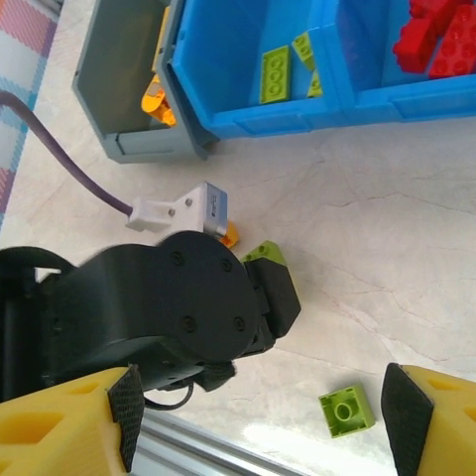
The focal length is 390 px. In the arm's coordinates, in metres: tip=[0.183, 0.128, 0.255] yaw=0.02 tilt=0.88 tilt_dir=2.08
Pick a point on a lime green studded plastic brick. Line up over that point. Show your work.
Lime green studded plastic brick: at (349, 416)
Where the gripper would land: (422, 364)
Gap right in the image ~ -0.054 m
Gap up in the image ~ -0.038 m
Image right, in the arm's axes = (cos(yaw), sin(yaw)) = (cos(0.02), sin(0.02)) = (1.000, 0.020)
Image up, in the arm's axes = (-sin(yaw), cos(yaw)) = (-0.020, 1.000)
Move = gap right * image right + gap up * image up = -0.054 * (1.000, 0.020) + (-0.038) * (-0.020, 1.000) = (-0.053, -0.039) m
Target = tip + move = (0.183, 0.128) + (-0.053, -0.039) = (0.130, 0.089) m
Length of the move = sqrt((-0.053)**2 + (-0.039)**2) = 0.066 m
Lined up before the move (within 0.02 m)? 0.066 >= 0.02, so no
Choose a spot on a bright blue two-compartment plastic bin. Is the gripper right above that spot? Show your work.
Bright blue two-compartment plastic bin: at (225, 35)
Where the gripper would land: (422, 364)
Gap right in the image ~ -0.144 m
Gap up in the image ~ 0.331 m
Image right, in the arm's axes = (cos(yaw), sin(yaw)) = (cos(0.02), sin(0.02)) = (1.000, 0.020)
Image up, in the arm's axes = (-sin(yaw), cos(yaw)) = (-0.020, 1.000)
Move = gap right * image right + gap up * image up = -0.144 * (1.000, 0.020) + 0.331 * (-0.020, 1.000) = (-0.151, 0.328) m
Target = tip + move = (0.183, 0.128) + (-0.151, 0.328) = (0.032, 0.456) m
Length of the move = sqrt((-0.151)**2 + 0.328**2) = 0.361 m
Lined up (within 0.02 m)? 0.361 >= 0.02, so no
